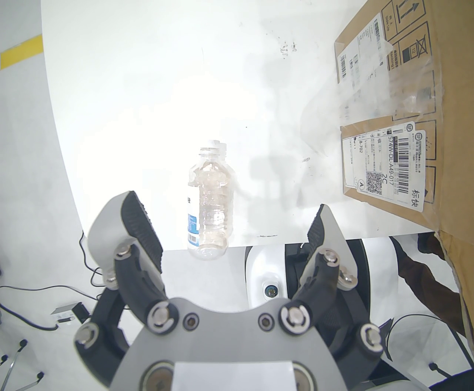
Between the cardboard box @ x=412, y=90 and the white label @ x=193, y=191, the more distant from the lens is the white label.
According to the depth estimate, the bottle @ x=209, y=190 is 26.8 centimeters from the camera.
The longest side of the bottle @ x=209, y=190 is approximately 19.0 centimeters.
